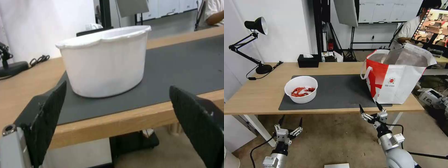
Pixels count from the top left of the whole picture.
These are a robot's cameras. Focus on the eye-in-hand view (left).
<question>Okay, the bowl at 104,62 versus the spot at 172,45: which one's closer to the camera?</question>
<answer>bowl at 104,62</answer>
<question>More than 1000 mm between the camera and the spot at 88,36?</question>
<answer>No</answer>
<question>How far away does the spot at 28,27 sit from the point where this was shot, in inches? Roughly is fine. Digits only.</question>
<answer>31</answer>
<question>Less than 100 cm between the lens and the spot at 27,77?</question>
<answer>Yes</answer>
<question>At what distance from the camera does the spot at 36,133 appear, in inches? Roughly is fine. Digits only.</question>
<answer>3</answer>
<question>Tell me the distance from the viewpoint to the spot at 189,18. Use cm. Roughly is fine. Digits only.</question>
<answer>313</answer>
